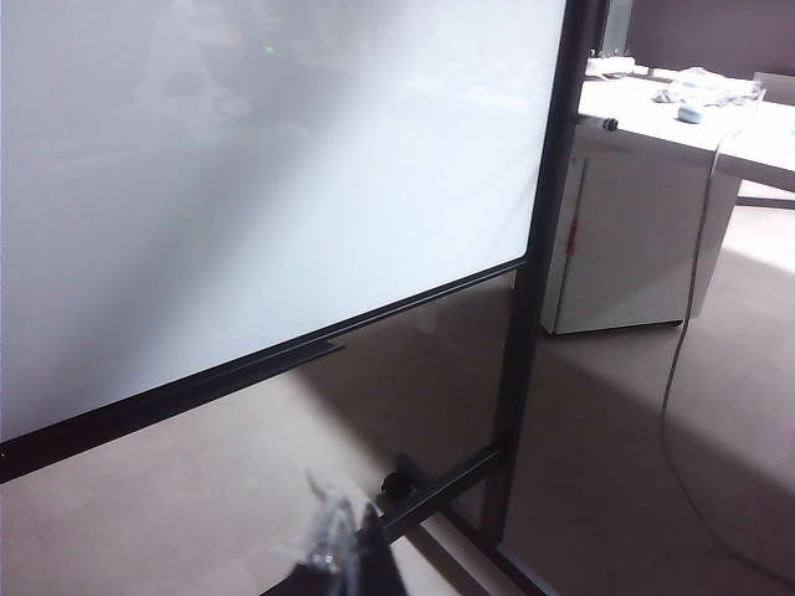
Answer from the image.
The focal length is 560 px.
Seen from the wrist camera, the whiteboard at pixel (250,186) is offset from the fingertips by 12.1 centimeters to the left.
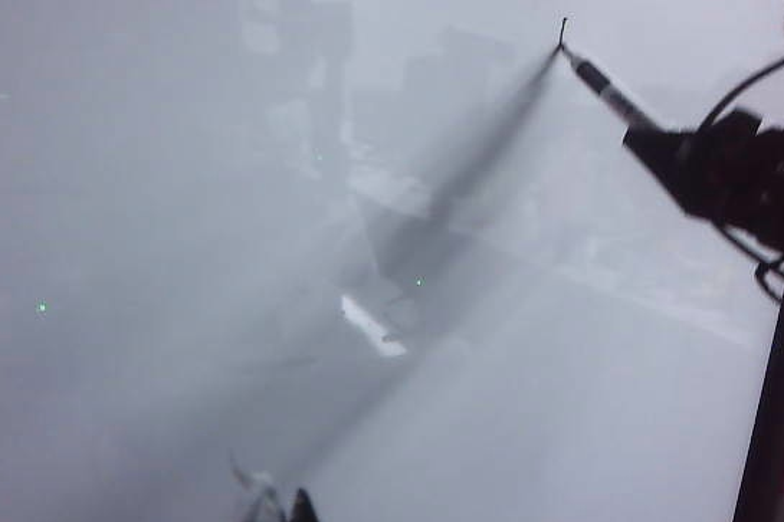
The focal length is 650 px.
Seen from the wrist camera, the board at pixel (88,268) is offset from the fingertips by 14.2 centimeters to the left.
